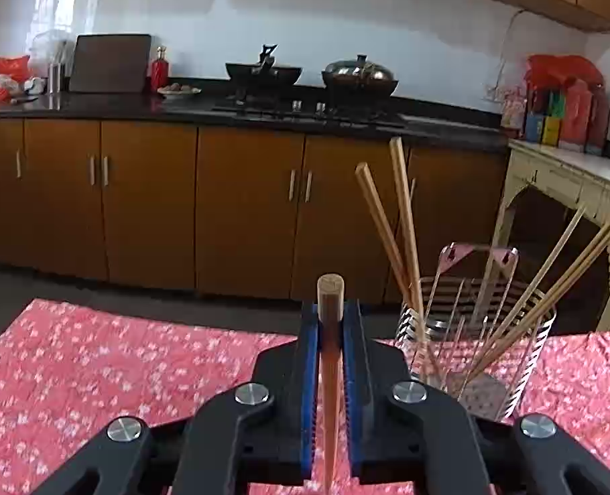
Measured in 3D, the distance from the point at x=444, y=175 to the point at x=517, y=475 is one hundred fifty-one centimetres.
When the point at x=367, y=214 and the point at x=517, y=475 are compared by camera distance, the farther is the point at x=367, y=214.
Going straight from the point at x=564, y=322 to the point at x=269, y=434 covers one hundred seventy-nine centimetres.
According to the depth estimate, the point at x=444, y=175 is one hundred forty-six centimetres from the camera.
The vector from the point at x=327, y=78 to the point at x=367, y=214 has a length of fifty-seven centimetres.
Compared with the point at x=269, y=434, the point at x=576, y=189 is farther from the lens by ninety-one centimetres.
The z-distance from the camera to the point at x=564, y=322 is one hundred forty-six centimetres.
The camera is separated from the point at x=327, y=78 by one hundred fifty-five centimetres.
